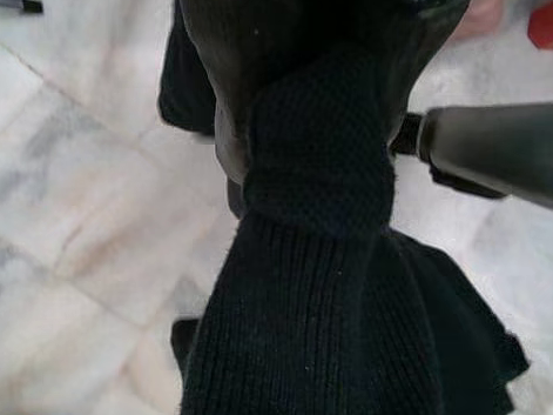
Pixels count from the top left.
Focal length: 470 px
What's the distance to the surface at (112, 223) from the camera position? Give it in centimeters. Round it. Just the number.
80
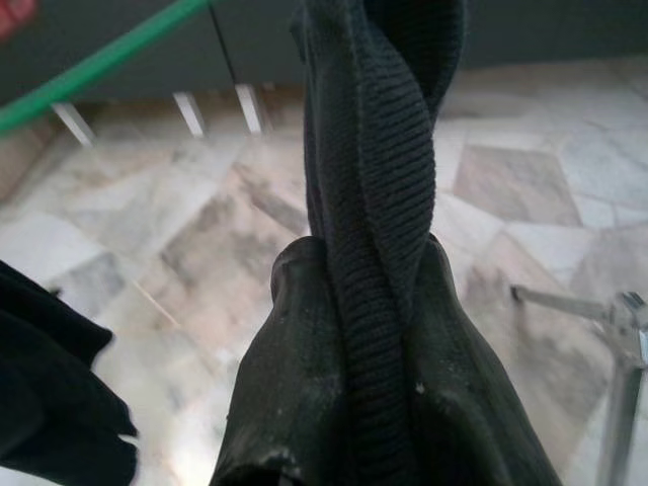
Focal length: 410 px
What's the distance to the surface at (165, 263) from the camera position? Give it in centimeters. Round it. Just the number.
96
